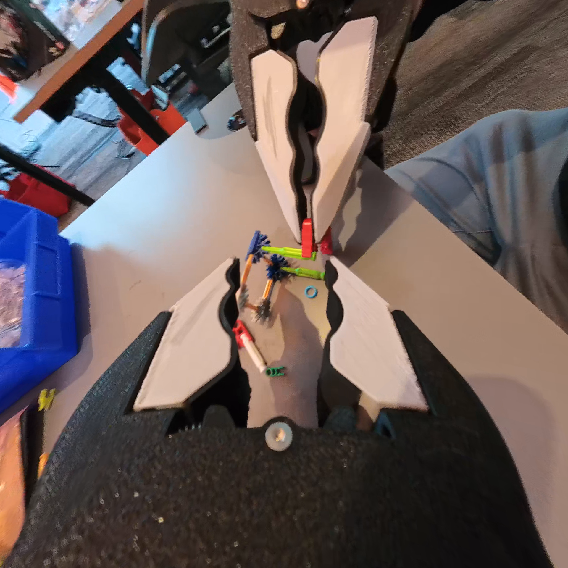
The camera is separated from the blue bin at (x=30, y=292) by 24.0 cm.
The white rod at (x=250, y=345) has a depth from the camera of 18.0 cm.
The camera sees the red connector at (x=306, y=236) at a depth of 14.2 cm.
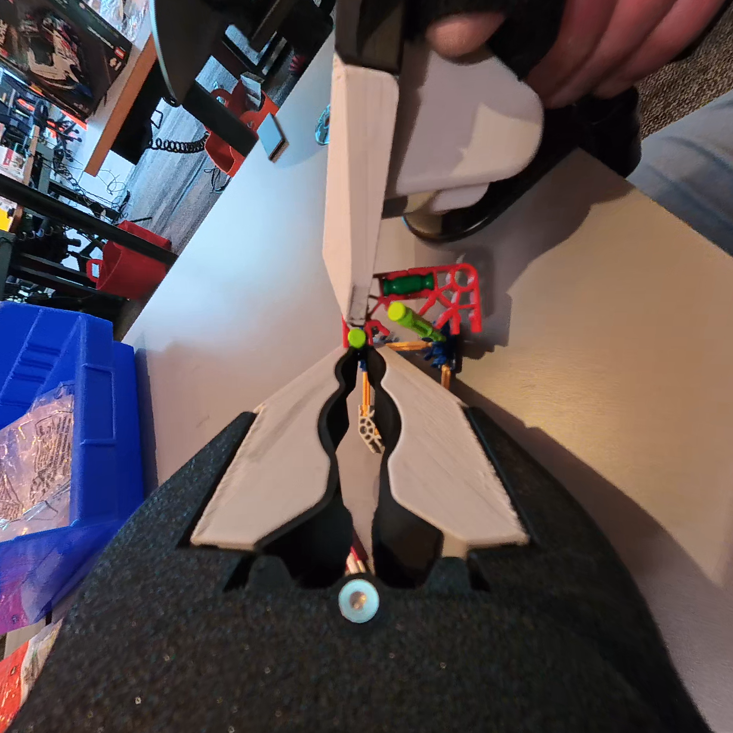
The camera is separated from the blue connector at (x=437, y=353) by 13.7 cm.
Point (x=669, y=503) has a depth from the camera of 9.4 cm.
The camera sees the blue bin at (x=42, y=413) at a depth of 32.4 cm.
